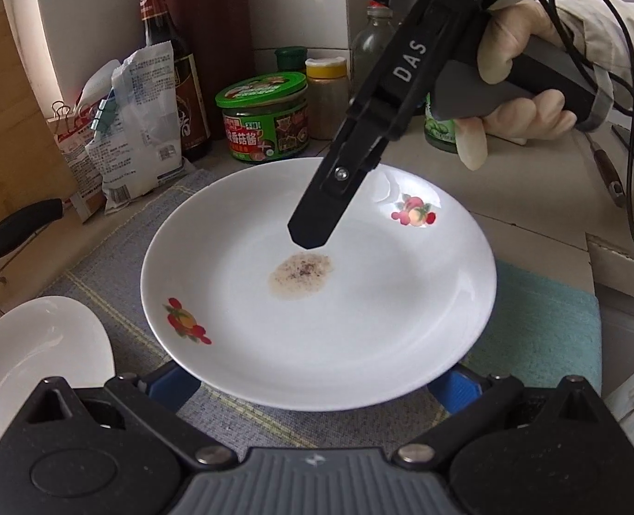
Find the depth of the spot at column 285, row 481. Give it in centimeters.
I'd estimate 5.2 centimeters.

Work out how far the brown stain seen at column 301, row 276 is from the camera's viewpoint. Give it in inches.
Roughly 7.3 inches from the viewpoint.

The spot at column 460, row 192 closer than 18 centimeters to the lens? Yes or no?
no

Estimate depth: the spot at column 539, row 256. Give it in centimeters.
It's 23.6 centimeters away.

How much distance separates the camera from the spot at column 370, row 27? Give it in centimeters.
Depth: 33.0 centimeters.

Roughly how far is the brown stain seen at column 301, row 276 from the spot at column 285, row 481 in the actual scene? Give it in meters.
Approximately 0.136 meters.

